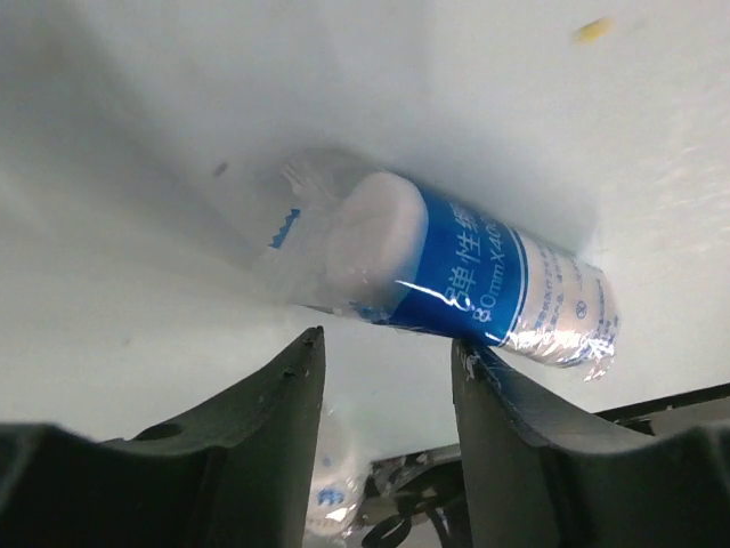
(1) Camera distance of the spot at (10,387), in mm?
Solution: Roughly 170 mm from the viewpoint.
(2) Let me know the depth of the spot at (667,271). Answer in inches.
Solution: Somewhere near 6.5 in.
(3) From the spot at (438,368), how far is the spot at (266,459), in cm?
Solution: Around 12.5 cm.
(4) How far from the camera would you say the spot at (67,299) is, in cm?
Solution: It's roughly 14.1 cm from the lens.
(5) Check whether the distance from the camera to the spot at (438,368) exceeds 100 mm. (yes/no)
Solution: Yes
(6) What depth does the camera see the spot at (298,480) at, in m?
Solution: It's about 0.108 m away.
